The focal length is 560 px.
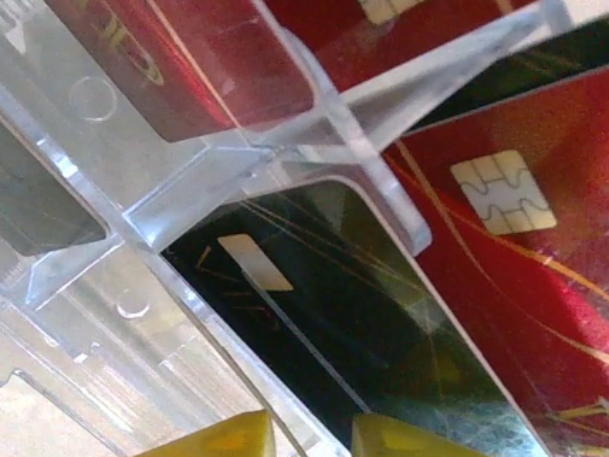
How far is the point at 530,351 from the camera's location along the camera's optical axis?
0.079 m

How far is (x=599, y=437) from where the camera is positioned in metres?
0.086

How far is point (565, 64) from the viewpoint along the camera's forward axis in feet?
0.163

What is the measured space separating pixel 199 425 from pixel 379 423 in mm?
90

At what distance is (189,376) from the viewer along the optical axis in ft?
0.508

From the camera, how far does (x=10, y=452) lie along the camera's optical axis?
0.481 ft

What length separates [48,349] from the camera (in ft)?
0.468

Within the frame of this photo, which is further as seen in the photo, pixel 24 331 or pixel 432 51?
pixel 24 331

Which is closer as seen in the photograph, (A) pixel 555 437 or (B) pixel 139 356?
(A) pixel 555 437

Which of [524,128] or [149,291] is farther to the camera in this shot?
[149,291]

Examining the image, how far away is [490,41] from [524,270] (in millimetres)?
30

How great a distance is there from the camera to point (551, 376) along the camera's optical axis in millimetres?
81

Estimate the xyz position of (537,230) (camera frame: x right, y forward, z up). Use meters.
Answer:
(0.027, 0.064, 0.000)

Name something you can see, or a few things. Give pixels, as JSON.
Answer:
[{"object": "black card", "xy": [331, 304]}]

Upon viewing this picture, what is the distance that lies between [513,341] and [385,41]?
47mm

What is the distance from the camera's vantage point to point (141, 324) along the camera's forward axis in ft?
0.483

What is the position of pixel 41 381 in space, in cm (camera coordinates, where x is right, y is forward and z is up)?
(-6.8, 14.4, -4.0)

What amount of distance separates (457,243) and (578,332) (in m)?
0.020
